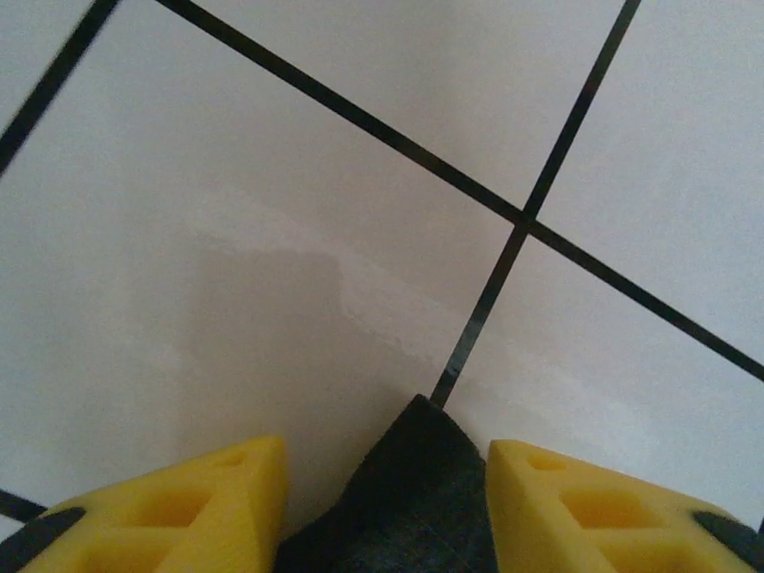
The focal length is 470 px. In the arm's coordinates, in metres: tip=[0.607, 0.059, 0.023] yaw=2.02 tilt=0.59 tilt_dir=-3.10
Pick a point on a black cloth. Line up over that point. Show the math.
Black cloth: at (410, 512)
Going straight down, the gripper lands at: (386, 461)
Offset right in the image ≈ 0.003 m
Offset up in the image ≈ -0.007 m
Image right, in the arm's axes = (cos(yaw), sin(yaw)) = (cos(2.02), sin(2.02)) = (-0.434, 0.901)
Image up, in the arm's axes = (-sin(yaw), cos(yaw)) = (-0.901, -0.434)
Move = offset right × image right + offset up × image up = 0.003 × (-0.434, 0.901) + (-0.007) × (-0.901, -0.434) = (0.005, 0.006) m
New position = tip + move = (0.607, 0.059) + (0.005, 0.006) = (0.612, 0.065) m
Distance to move = √(0.005² + 0.006²) = 0.008 m
Lined up before the move (within 0.02 m)? 0.008 < 0.02, so yes
